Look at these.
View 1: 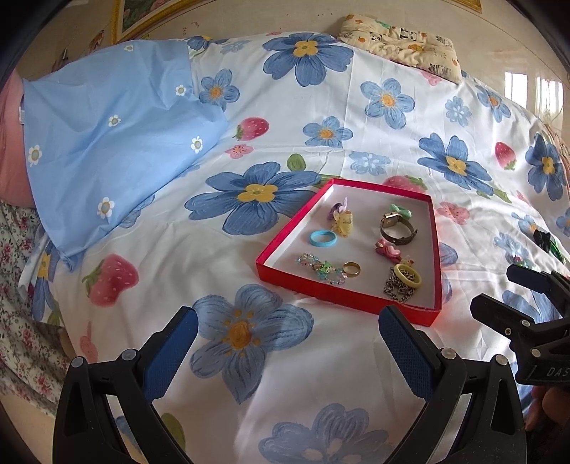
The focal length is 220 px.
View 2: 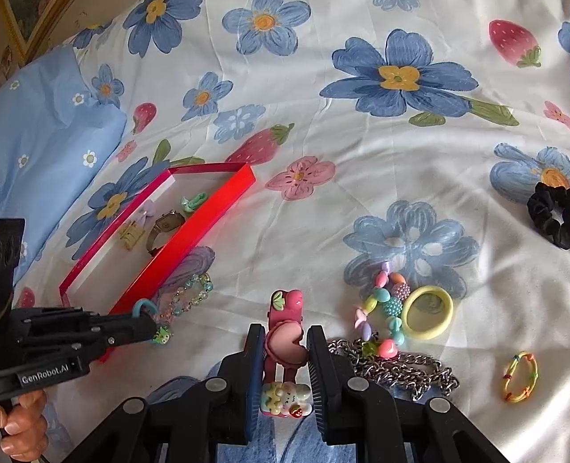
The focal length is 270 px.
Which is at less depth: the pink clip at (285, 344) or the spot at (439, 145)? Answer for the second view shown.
The pink clip at (285, 344)

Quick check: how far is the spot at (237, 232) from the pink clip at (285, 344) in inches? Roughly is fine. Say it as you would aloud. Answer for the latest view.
Seven inches

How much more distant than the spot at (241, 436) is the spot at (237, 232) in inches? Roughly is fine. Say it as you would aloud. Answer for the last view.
Nine inches

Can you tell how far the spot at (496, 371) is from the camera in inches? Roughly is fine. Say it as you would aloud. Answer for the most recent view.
Four inches

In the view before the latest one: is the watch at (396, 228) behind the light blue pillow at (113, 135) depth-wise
No

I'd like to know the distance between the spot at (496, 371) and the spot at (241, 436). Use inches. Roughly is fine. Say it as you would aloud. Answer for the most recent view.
Six inches

